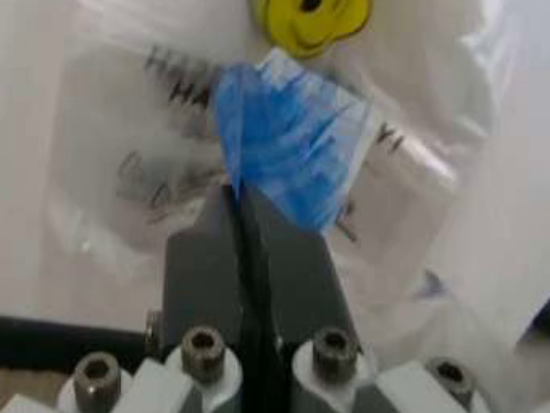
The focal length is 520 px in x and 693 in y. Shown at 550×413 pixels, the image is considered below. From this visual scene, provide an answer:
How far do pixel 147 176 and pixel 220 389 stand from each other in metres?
0.278

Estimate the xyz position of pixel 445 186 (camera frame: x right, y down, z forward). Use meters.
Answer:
(0.123, -0.011, 0.408)

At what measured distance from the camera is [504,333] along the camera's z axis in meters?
0.708

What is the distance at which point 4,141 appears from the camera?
0.358 m

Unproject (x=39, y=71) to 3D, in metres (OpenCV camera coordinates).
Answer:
(-0.162, -0.070, 0.342)

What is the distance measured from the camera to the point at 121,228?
362 millimetres

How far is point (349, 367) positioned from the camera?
0.089 m

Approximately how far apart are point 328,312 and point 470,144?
0.323 meters

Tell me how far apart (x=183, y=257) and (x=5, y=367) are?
0.437m

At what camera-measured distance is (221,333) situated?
95 millimetres

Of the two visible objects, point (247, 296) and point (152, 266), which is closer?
point (247, 296)

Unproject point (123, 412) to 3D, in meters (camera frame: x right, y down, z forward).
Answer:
(-0.021, 0.022, 0.071)

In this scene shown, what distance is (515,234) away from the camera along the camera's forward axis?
61.8 centimetres

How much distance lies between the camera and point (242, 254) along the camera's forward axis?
12.0 centimetres

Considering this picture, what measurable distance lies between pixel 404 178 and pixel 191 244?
0.321 metres

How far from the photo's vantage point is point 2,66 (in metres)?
0.337

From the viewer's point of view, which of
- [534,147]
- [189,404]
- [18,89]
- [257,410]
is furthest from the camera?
[534,147]

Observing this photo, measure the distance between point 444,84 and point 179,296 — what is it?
0.326 metres

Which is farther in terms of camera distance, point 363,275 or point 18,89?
point 363,275

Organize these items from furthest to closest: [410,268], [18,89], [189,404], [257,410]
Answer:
[410,268], [18,89], [257,410], [189,404]

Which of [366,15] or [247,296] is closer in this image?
[247,296]

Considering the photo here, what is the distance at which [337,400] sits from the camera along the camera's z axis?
86 millimetres

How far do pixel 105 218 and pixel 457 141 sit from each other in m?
0.252
